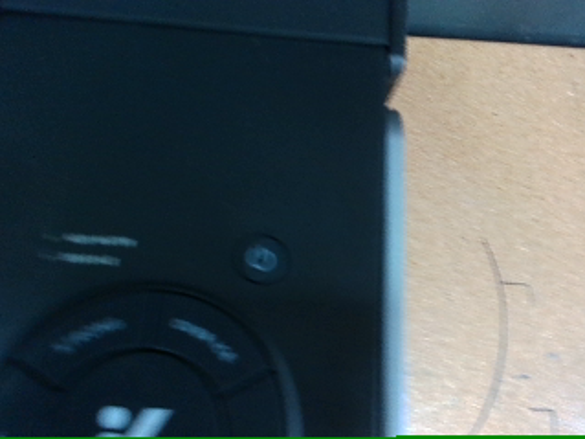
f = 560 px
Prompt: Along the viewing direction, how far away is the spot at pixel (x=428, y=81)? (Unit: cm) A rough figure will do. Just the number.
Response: 51

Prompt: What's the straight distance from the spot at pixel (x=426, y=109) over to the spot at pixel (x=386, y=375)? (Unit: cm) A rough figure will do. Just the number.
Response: 41

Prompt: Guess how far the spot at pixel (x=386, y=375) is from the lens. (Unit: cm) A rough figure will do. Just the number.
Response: 13

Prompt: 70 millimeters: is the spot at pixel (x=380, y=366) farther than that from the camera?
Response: Yep

